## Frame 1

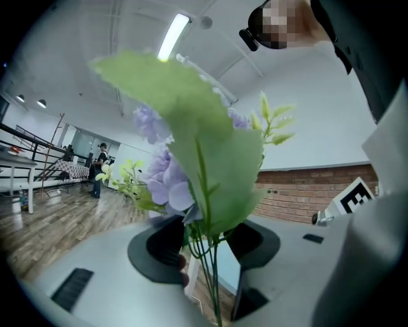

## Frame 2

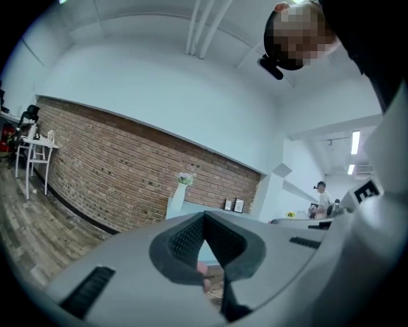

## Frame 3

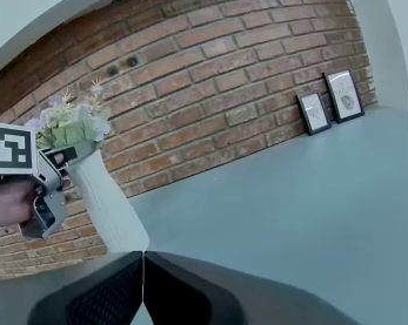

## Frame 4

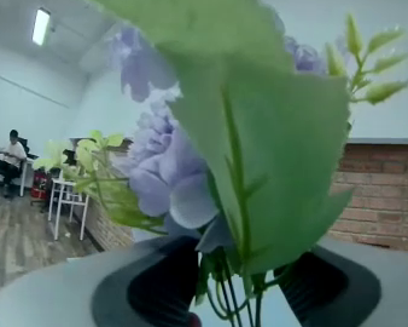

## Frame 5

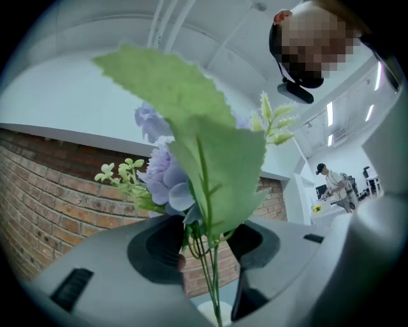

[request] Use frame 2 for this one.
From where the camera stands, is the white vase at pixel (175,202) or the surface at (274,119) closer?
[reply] Pretty sure it's the white vase at pixel (175,202).
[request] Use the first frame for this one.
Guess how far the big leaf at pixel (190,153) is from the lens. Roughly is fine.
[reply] 5 centimeters or so.
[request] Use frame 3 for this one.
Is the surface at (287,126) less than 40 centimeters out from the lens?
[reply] no
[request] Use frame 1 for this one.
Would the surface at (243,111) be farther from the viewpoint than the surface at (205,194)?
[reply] yes
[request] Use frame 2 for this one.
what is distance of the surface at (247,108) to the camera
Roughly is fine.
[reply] The depth is 124 centimeters.
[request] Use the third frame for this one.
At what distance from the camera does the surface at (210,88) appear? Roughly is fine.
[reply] 58 centimeters from the camera.
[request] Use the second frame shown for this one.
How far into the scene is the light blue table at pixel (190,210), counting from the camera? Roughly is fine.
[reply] Close to 88 centimeters.
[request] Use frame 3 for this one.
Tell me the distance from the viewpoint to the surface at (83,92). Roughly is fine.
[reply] Depth: 47 centimeters.
